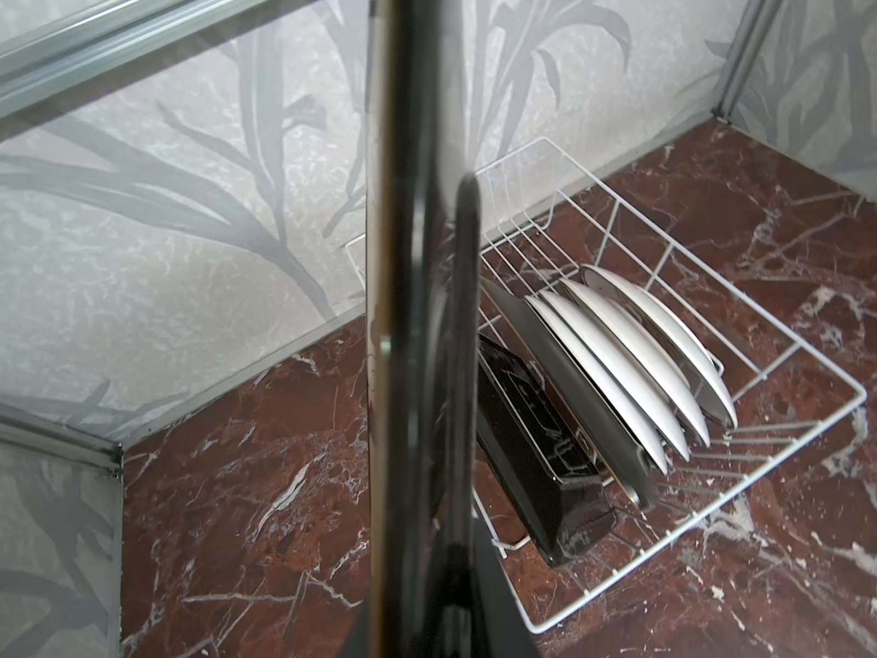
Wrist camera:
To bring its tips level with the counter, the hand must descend 35.3 cm.
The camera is 45.8 cm above the counter.
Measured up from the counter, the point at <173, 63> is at 34.5 cm.
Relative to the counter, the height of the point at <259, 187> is 21.8 cm.
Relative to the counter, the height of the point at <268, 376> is 0.0 cm.
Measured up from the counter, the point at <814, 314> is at 0.0 cm.
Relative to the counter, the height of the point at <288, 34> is 33.0 cm.
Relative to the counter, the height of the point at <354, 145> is 21.1 cm.
